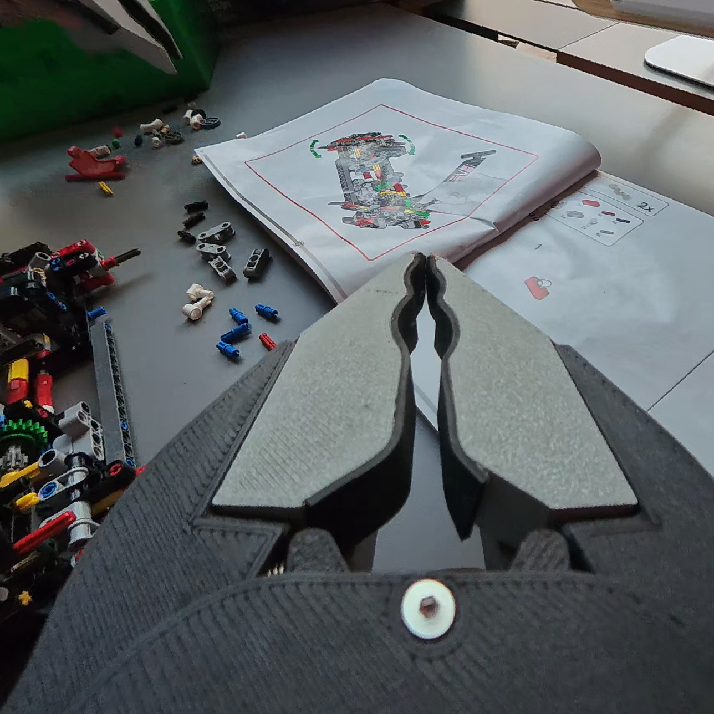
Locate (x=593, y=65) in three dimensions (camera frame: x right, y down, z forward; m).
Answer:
(0.217, -0.269, 0.350)

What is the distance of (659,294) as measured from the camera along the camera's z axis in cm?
19.3

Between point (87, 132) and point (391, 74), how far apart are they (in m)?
0.337

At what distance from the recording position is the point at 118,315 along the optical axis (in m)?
0.302

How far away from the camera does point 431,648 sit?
51 mm

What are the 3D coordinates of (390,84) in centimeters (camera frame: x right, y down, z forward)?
(3.4, -26.4, 40.0)

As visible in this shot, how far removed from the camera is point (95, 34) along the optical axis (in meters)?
0.388

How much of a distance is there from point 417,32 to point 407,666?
1.999 ft

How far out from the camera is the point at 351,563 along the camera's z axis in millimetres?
172

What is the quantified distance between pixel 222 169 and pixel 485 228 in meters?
0.218

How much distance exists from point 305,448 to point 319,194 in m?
0.258

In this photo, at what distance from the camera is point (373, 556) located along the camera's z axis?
17.5 centimetres

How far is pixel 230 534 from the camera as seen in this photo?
6.8 cm

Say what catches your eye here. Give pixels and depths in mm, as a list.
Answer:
- open white instruction booklet (384, 173): 301 mm

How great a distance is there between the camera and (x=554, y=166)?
246 mm
